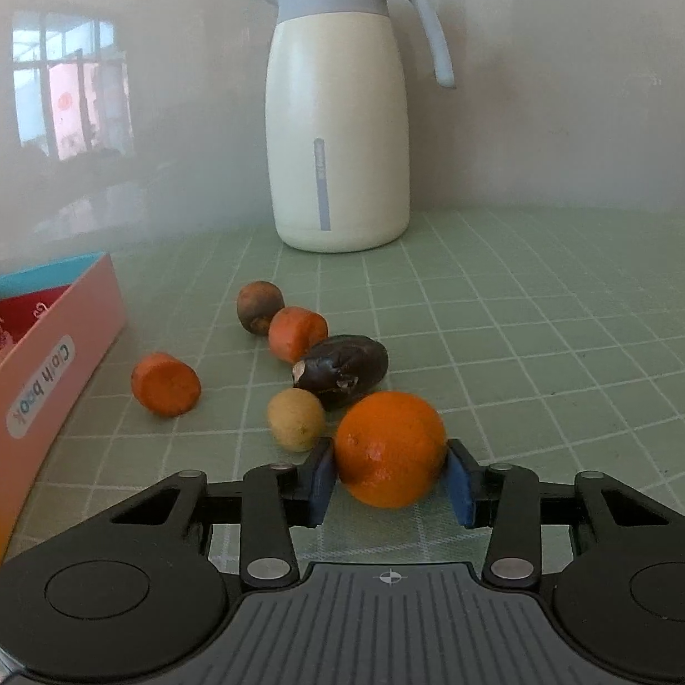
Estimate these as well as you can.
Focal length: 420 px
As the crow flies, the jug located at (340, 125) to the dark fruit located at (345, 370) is 21.1cm.
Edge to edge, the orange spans 3.6cm.
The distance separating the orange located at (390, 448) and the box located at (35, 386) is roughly 18.8cm.
